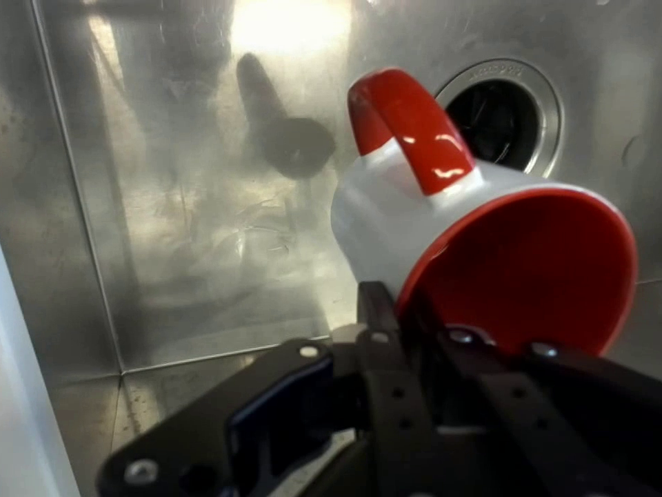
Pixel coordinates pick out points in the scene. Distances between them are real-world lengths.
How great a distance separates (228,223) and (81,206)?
0.311 feet

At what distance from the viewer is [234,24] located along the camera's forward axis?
0.298 metres

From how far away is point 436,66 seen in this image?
0.348 m

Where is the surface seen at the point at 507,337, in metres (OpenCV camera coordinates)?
(0.069, 0.035, 0.202)

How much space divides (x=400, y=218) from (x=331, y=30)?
19.9 cm

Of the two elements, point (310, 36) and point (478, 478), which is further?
point (310, 36)

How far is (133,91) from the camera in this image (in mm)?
296

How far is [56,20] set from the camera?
269mm

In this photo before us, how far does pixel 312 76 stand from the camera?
0.325 metres

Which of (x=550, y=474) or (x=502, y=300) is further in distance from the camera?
(x=502, y=300)

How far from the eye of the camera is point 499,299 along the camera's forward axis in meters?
0.212

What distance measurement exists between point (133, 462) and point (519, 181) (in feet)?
0.400

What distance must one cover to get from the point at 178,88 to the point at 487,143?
0.233 meters

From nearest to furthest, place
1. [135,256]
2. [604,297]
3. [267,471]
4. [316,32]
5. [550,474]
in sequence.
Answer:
[550,474]
[267,471]
[604,297]
[316,32]
[135,256]

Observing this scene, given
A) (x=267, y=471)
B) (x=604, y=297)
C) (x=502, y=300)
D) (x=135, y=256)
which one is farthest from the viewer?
(x=135, y=256)

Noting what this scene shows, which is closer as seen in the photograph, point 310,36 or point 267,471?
point 267,471

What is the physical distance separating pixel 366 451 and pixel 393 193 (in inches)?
4.08

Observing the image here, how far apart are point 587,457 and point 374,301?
78 millimetres

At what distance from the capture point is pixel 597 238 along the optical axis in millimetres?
170

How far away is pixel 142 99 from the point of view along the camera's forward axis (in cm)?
29.9

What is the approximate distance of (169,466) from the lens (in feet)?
0.275

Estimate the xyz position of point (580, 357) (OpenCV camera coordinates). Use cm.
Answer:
(5.8, 2.5, 12.1)

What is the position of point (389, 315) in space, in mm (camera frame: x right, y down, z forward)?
(16, 19, 142)
